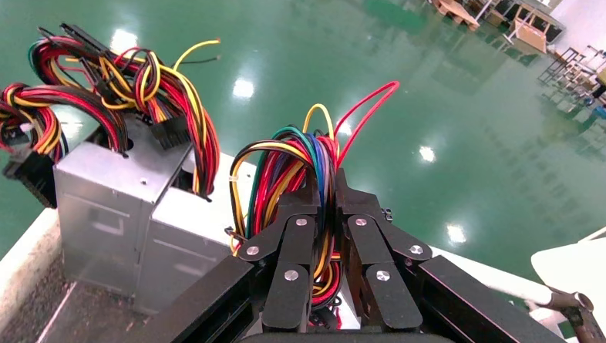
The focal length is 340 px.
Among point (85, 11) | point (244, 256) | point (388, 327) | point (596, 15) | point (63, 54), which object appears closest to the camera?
point (388, 327)

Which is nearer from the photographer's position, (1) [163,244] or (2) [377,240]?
(2) [377,240]

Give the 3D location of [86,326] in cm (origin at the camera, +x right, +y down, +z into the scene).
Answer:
(-19.3, 13.8, 29.5)

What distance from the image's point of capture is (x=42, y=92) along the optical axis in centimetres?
23.1

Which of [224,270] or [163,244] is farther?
[163,244]

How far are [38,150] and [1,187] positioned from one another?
1224 millimetres

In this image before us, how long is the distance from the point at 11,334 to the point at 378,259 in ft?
0.957

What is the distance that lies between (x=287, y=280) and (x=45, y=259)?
25.4cm

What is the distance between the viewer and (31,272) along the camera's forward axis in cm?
24.4

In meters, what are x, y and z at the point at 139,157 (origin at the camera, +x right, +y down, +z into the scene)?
(-0.120, -0.010, 0.246)

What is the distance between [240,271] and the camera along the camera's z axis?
0.092m

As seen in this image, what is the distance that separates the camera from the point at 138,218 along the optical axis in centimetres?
23.8

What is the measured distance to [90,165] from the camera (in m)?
0.226

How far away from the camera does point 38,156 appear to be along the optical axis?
0.218 metres

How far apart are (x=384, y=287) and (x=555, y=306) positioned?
0.538 metres

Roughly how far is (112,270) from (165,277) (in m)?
0.054

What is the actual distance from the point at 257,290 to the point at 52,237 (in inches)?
9.49

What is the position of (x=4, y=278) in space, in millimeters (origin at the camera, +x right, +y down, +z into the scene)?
(-209, 75, 232)

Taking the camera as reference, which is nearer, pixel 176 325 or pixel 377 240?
pixel 176 325

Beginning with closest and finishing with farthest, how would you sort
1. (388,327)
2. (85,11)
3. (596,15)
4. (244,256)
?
1. (388,327)
2. (244,256)
3. (85,11)
4. (596,15)

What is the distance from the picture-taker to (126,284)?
296mm

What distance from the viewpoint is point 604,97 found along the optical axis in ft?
14.315

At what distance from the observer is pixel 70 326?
29.1 cm
